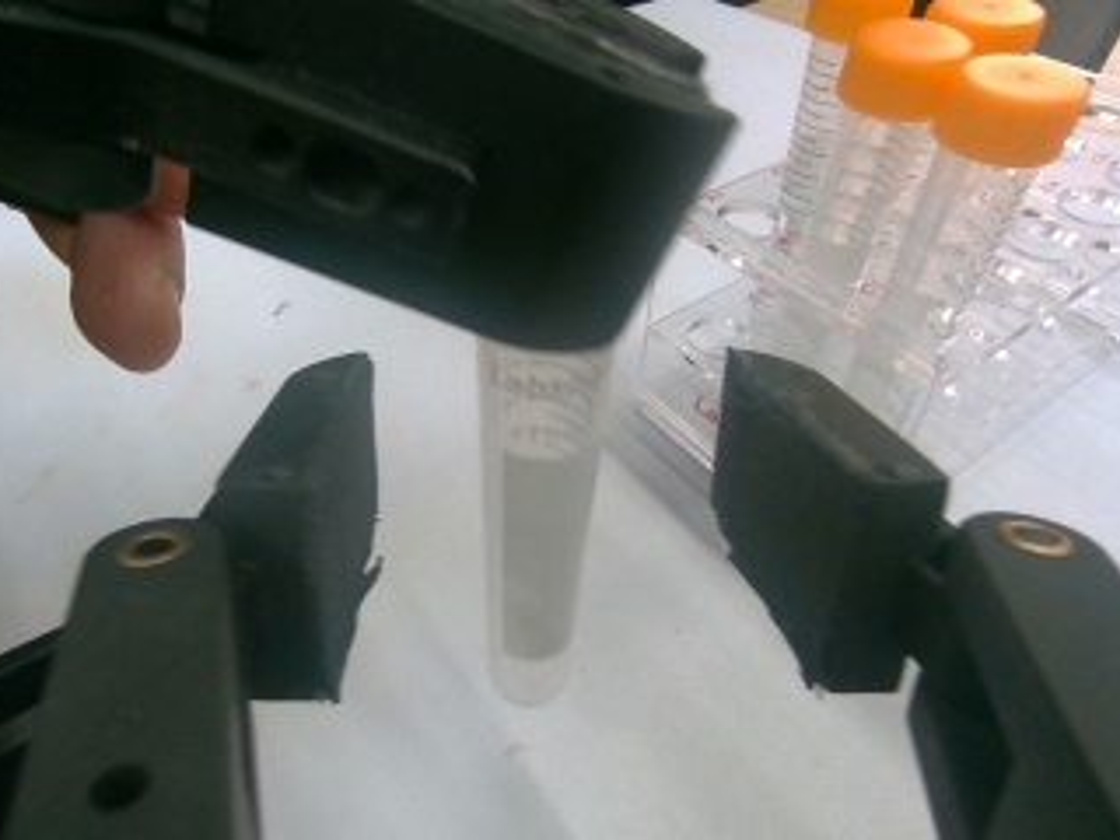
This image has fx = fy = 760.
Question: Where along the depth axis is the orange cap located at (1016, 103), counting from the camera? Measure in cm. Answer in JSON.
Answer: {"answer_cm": 12.1}

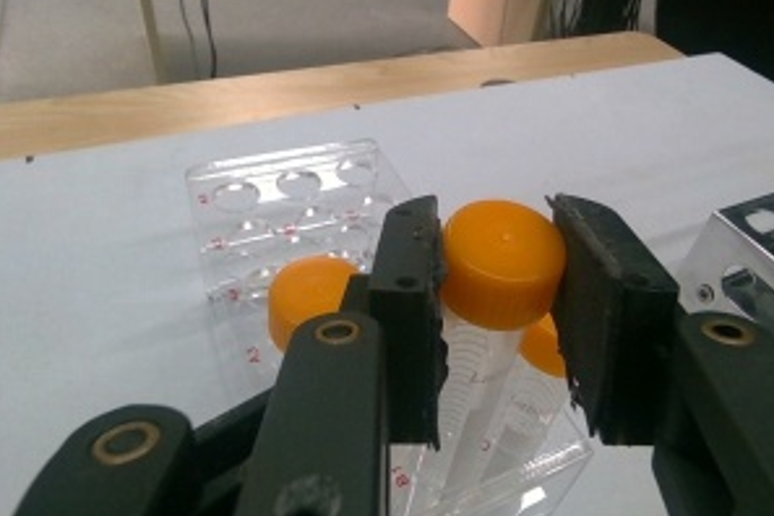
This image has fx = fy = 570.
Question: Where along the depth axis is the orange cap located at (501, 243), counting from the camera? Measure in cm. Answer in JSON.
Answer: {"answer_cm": 9.6}

